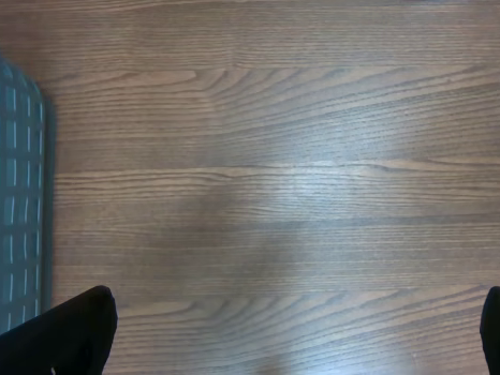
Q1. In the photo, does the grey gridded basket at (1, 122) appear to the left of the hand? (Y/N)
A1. Y

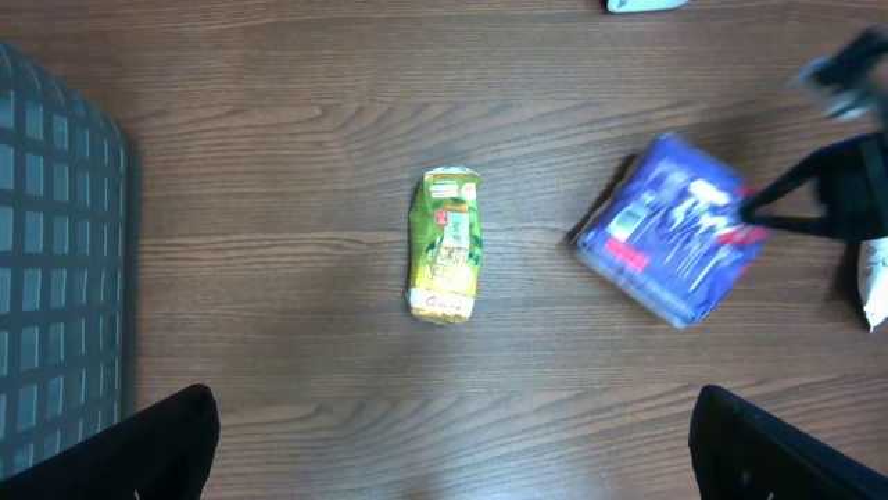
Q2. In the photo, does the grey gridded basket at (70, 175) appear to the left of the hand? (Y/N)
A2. Y

